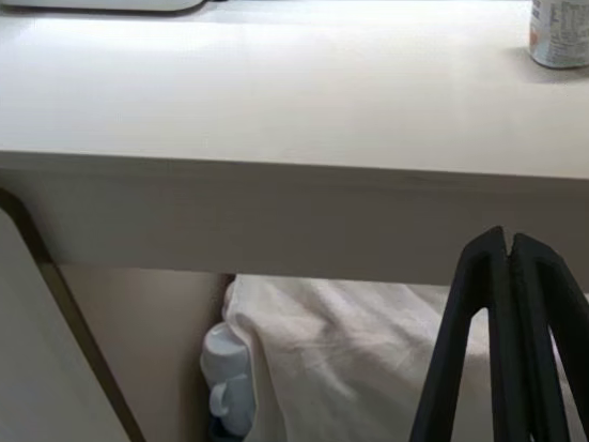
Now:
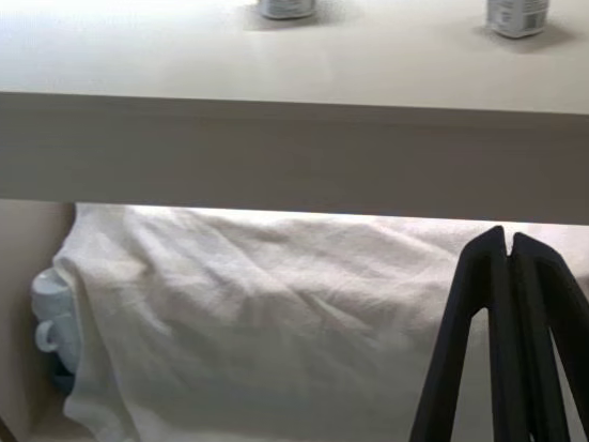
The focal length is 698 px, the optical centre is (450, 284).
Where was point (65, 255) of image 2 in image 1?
[238, 309]
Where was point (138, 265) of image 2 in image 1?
[317, 322]
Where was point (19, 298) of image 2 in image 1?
[189, 357]
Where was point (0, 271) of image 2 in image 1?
[175, 330]
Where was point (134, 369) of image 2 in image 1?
[309, 434]
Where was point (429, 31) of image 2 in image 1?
out of view
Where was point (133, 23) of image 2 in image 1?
[391, 71]
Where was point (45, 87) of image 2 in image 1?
[339, 157]
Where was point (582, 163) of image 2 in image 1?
out of view
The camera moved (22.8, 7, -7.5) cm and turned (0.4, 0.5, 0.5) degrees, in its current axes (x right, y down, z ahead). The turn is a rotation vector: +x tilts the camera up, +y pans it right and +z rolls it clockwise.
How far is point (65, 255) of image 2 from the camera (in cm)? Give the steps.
Match in image 1: (238, 309)
Lens distortion: small
Without the rotation = (238, 309) rotated by (-0.4, -0.5, -0.5) degrees = (232, 316)
Parallax in x = 232 - 65 = 167 px
Pixels from centre = 232 - 450 = -218 px
Depth = (focal length × move right - pixels from centre × move ahead) / parallax = (698 × 22.8 - (-218) × (-7.5)) / 167 = (15914.4 - 1635) / 167 = 14279.4 / 167 = 85.5 cm
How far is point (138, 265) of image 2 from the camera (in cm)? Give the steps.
Match in image 1: (317, 322)
Lens distortion: small
Without the rotation = (317, 322) rotated by (-0.4, -0.5, -0.5) degrees = (311, 328)
Parallax in x = 311 - 138 = 173 px
Pixels from centre = 311 - 450 = -139 px
Depth = (focal length × move right - pixels from centre × move ahead) / parallax = (698 × 22.8 - (-139) × (-7.5)) / 173 = (15914.4 - 1042.5) / 173 = 14871.9 / 173 = 86.0 cm
